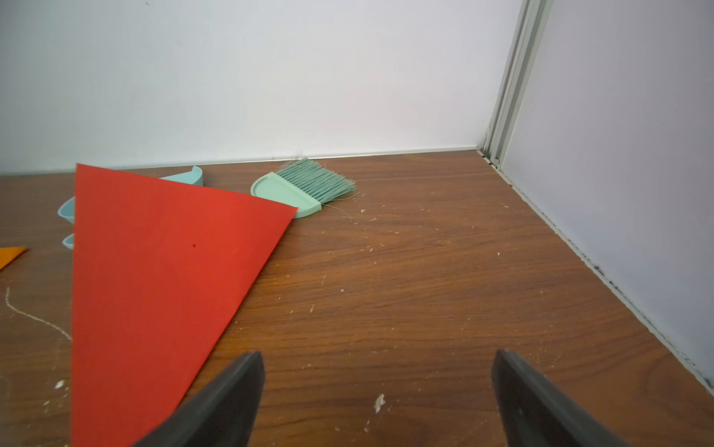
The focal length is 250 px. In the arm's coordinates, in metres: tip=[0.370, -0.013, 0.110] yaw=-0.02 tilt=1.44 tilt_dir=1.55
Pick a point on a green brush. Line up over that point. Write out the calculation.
Green brush: pixel (305, 185)
Spot straight below the gripper: below the picture
Gap right in the picture ~ -0.099 m
Gap up in the picture ~ 0.291 m
Picture right, in the arm's axes = (cos(yaw), sin(yaw)) = (cos(-0.02), sin(-0.02)) = (1.000, -0.020)
Picture up, in the arm's axes = (-sin(yaw), cos(yaw)) = (0.020, 1.000)
Move = gap right * picture right + gap up * picture up = -0.099 * (1.000, -0.020) + 0.291 * (0.020, 1.000) = (-0.093, 0.293) m
Target = tip + move = (0.370, -0.013) + (-0.093, 0.293) = (0.277, 0.280) m
Length of the move = sqrt((-0.093)**2 + 0.293**2) = 0.307 m
Lined up already (within 0.02 m)? 0.307 >= 0.02, so no
